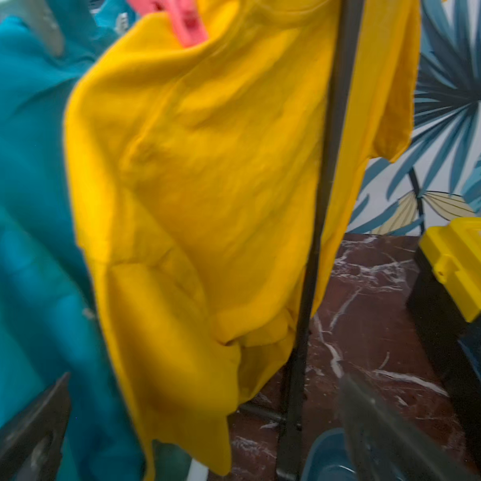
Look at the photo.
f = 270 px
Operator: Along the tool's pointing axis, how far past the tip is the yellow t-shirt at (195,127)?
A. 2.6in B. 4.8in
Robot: A
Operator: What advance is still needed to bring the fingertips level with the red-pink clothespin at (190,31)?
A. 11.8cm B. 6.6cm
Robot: B
